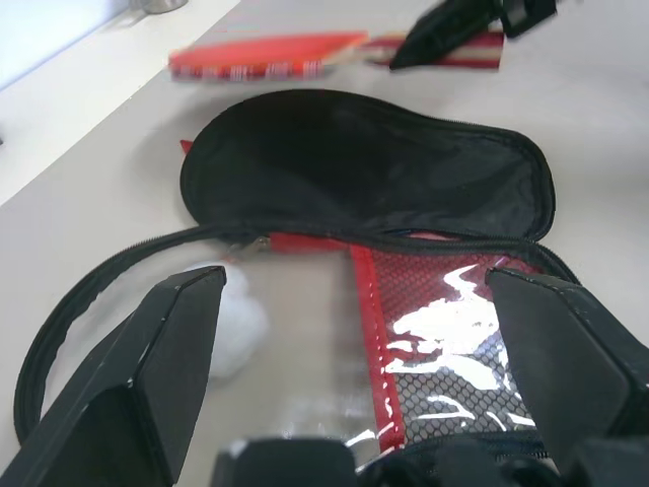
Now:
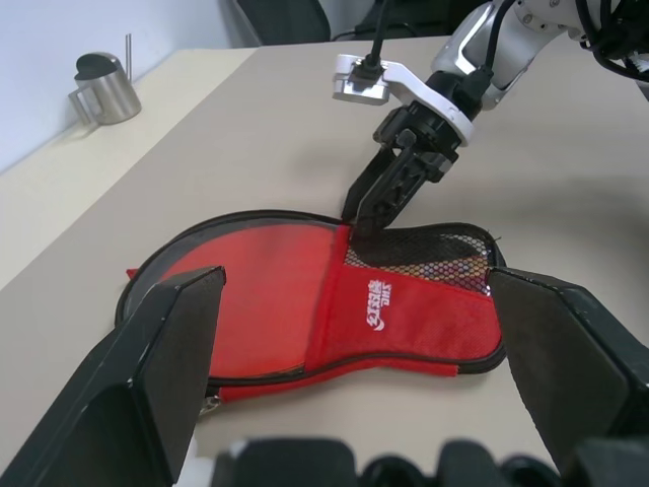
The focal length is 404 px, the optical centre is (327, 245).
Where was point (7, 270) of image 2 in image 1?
[63, 146]
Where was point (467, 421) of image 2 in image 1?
hidden
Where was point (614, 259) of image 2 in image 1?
out of view
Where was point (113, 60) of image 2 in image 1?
out of view
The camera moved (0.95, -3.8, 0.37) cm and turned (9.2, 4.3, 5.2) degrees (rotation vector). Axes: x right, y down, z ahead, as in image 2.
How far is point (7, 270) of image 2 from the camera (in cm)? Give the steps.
Same point in image 1: (63, 146)
Lens distortion: too large to triangulate
Depth by eye ≈ 40.7 cm
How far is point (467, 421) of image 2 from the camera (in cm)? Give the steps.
Same point in image 1: hidden, so can't triangulate
Depth by eye ≈ 23.6 cm
